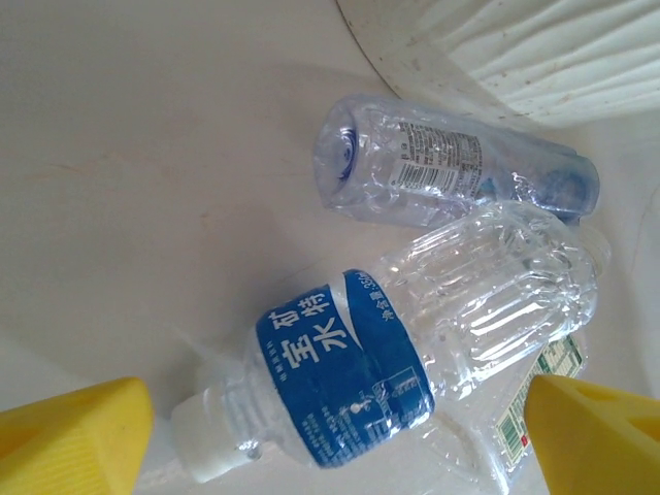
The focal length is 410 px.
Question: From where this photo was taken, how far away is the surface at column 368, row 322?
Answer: Somewhere near 132 millimetres.

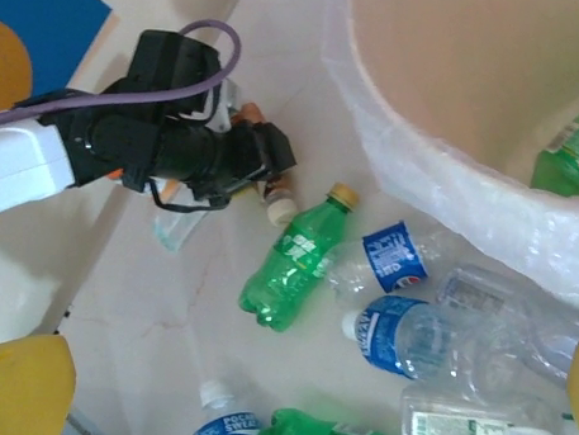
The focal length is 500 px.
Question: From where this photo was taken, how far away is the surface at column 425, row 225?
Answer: Somewhere near 444 millimetres.

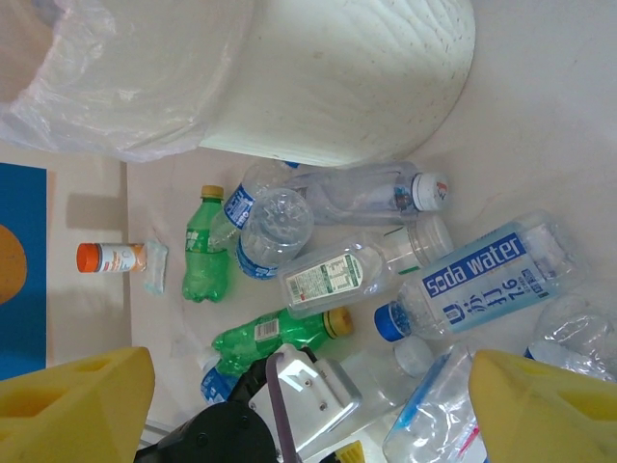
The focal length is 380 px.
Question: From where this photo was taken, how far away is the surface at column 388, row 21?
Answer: Somewhere near 222 millimetres.

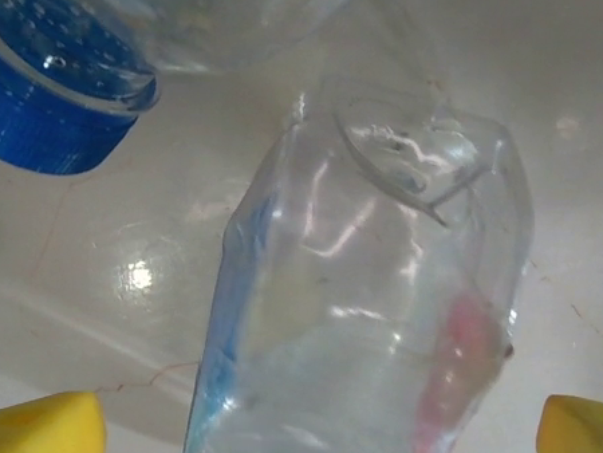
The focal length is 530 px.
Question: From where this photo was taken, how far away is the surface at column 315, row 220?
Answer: Somewhere near 124 millimetres.

